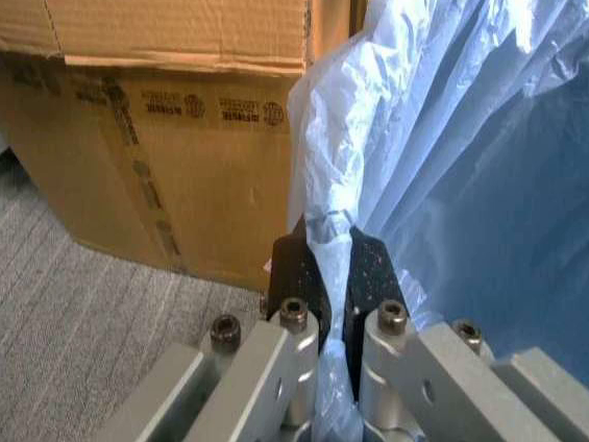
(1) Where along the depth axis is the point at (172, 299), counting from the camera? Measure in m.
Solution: 0.627 meters.
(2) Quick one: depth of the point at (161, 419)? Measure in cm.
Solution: 6.6 centimeters.
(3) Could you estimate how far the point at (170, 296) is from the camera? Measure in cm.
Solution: 63.0 centimeters.
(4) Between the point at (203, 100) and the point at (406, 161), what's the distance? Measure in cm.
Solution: 29.0 centimeters.
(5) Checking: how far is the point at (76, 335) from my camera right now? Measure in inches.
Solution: 23.4 inches.
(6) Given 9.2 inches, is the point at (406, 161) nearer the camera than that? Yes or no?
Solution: Yes.
